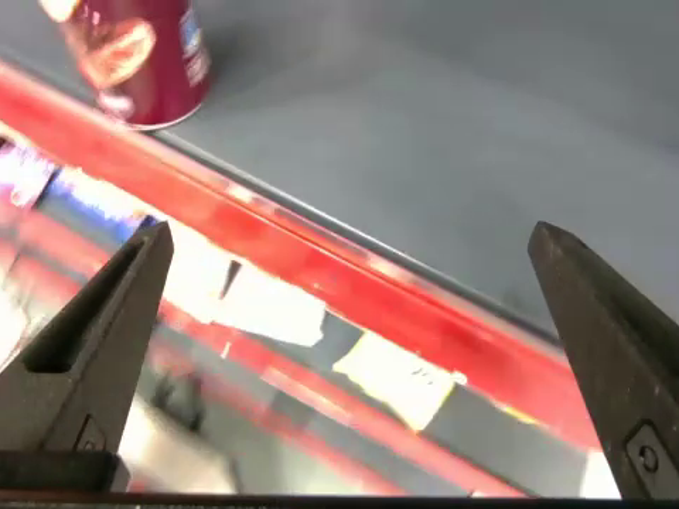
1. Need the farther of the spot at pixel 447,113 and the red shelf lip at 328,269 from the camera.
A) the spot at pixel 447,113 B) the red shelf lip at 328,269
A
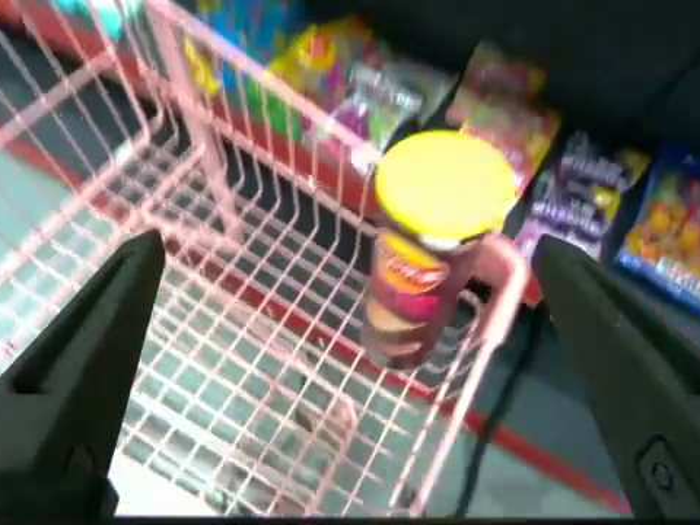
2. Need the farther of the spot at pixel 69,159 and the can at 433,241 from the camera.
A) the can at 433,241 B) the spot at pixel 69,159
B
